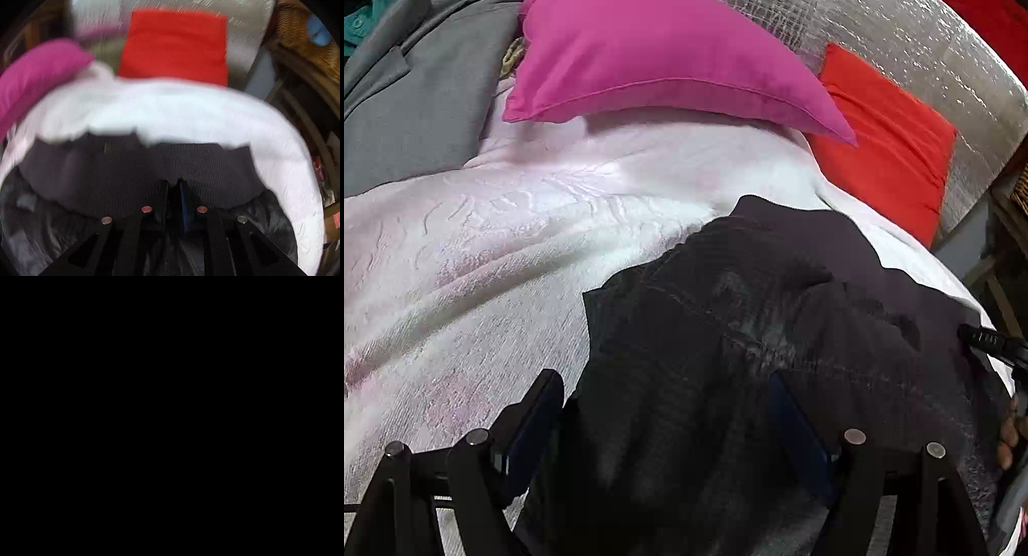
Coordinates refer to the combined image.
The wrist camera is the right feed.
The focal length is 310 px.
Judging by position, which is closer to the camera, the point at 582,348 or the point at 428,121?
the point at 582,348

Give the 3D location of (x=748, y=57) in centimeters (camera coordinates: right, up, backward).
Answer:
(6.2, 20.6, -23.6)

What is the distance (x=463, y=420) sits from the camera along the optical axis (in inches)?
4.65

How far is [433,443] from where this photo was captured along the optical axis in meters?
0.103

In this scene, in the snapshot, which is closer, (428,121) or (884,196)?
(428,121)

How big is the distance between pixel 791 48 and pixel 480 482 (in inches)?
33.63

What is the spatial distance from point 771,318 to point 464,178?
0.306 meters

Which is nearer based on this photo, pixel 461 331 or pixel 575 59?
pixel 461 331

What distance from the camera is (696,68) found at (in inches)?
8.74

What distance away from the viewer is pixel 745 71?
24.0 centimetres

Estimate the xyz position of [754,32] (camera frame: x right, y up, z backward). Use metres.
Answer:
(0.080, 0.267, -0.257)

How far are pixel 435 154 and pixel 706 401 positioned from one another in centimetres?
34.6

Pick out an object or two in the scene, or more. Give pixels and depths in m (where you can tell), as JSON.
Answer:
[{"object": "black jacket", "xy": [765, 348], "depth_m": 0.139}, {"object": "grey garment", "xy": [408, 108]}, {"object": "magenta pillow", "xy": [654, 52], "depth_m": 0.201}, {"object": "silver foil panel", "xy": [892, 22]}, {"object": "pale pink bedspread", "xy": [433, 272], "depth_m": 0.163}, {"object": "red cushion", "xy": [882, 143], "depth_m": 0.517}]

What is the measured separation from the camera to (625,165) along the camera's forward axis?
32.0 cm

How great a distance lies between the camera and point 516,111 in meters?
0.187

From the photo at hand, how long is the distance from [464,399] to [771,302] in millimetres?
169

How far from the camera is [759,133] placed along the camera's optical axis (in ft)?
1.126

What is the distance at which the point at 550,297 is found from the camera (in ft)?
0.603
